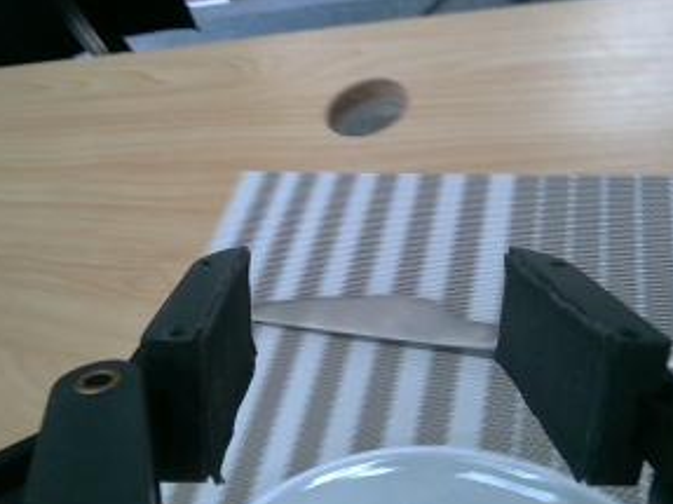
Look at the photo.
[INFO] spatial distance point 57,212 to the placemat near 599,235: 0.315 meters.
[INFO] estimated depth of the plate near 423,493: 0.163 meters.
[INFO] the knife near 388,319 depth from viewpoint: 0.210 meters.
